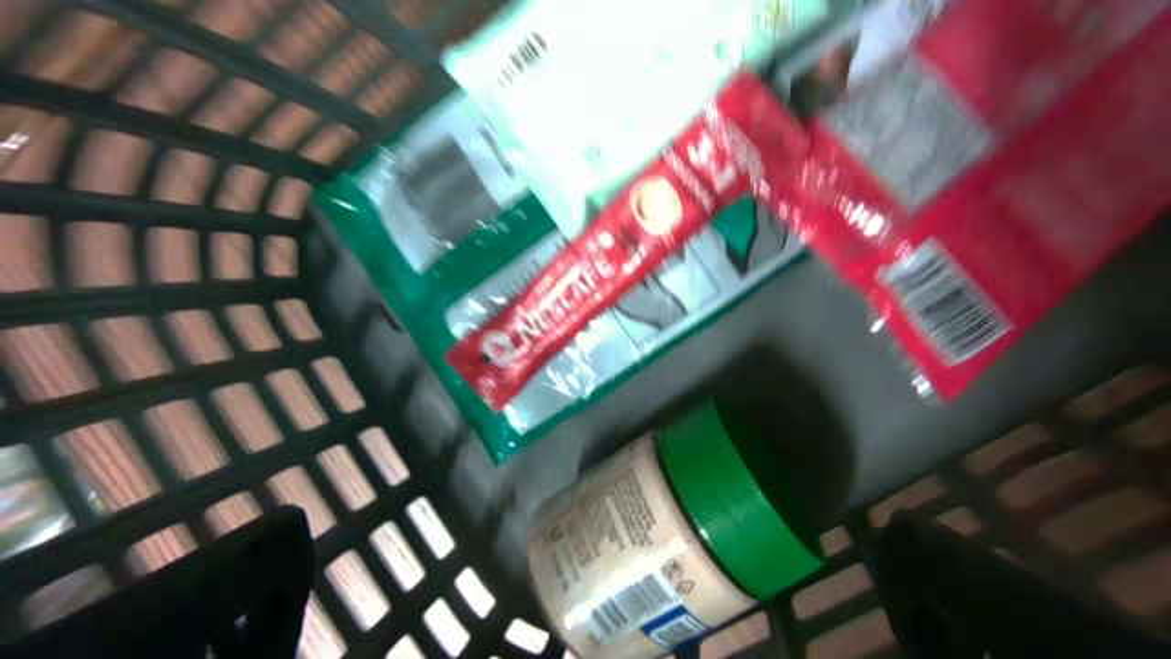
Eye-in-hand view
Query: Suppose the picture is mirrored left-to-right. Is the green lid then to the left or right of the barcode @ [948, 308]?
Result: right
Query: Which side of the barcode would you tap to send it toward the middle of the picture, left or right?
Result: right
